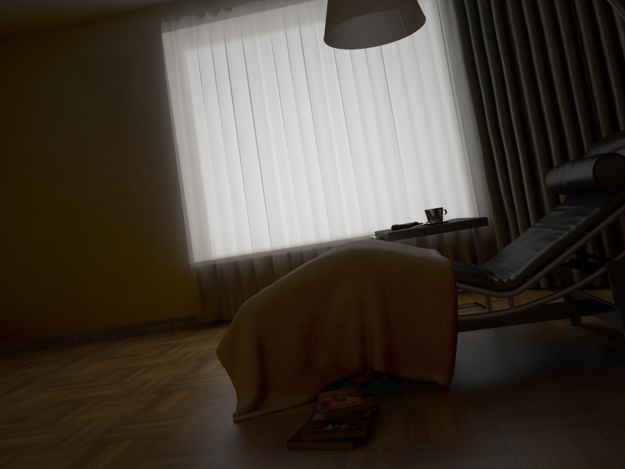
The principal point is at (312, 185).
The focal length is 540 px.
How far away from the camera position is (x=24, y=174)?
423 centimetres

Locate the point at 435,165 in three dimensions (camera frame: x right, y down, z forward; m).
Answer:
(0.84, -0.14, 3.68)

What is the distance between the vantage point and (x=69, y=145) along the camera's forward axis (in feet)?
13.7

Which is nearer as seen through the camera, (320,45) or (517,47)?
(517,47)

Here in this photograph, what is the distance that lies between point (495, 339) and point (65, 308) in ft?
10.6

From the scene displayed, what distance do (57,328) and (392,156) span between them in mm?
2854

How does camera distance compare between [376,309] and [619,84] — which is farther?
[619,84]

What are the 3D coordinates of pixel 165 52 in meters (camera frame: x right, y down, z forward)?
(-1.10, -0.99, 4.02)

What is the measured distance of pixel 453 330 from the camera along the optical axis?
183 cm

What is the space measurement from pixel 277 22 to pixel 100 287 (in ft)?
7.85

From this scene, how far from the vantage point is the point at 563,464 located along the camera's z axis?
1.21 metres

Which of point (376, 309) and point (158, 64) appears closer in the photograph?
point (376, 309)

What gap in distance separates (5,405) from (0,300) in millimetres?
1918

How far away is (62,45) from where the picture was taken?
4.24 metres

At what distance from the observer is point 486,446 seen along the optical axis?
1.36 m

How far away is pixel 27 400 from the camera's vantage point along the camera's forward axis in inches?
102

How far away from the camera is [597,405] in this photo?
1.49 meters

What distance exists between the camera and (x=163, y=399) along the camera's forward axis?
2232mm

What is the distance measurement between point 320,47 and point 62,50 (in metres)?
2.05

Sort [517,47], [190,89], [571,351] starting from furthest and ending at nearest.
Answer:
[190,89]
[517,47]
[571,351]

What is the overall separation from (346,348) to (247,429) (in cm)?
42

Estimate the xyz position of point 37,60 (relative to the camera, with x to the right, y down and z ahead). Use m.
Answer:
(-2.17, -0.99, 4.26)

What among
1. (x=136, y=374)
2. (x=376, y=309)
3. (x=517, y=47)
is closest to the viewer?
(x=376, y=309)
